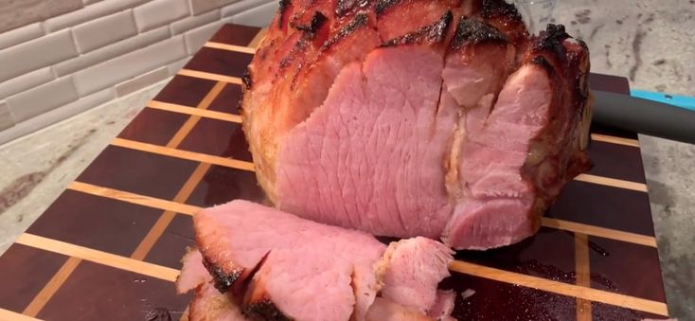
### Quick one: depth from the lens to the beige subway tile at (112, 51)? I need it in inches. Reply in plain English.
In camera coordinates, the beige subway tile at (112, 51) has a depth of 29.7 inches.

